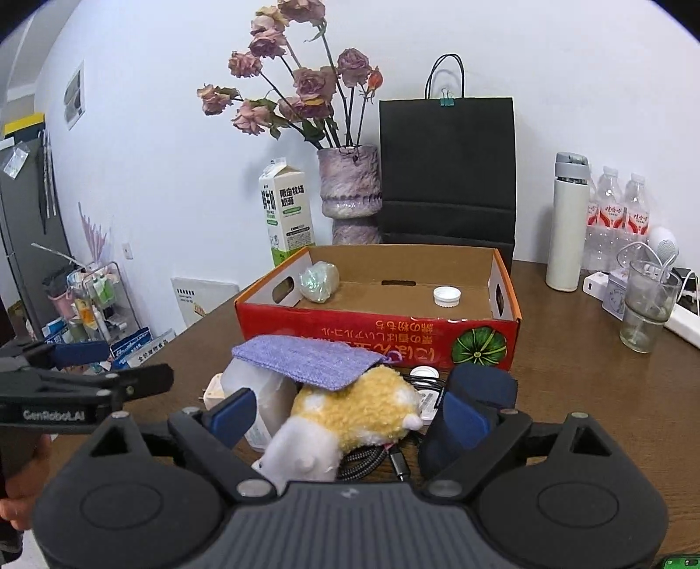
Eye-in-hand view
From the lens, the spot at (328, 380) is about 22 cm away.
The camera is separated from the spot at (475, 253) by 49 cm.
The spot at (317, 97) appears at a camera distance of 46 cm.
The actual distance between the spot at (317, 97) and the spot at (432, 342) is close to 44 cm.
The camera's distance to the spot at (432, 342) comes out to 32 cm.
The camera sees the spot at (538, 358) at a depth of 34 cm.
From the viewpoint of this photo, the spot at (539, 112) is 46 cm away.
